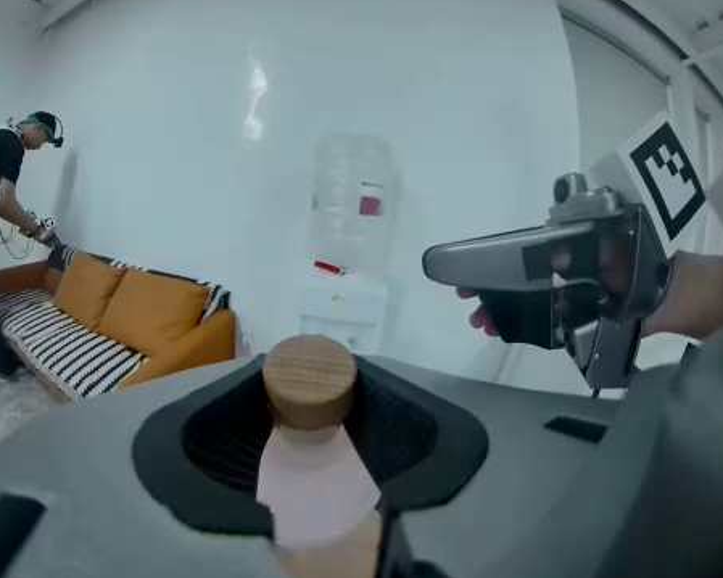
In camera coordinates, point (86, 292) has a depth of 0.784 m.
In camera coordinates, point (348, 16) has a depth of 0.687 m.
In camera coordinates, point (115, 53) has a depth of 0.554 m.
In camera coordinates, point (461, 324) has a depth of 1.192 m.
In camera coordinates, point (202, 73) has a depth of 0.716 m.
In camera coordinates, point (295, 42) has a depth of 0.716 m.
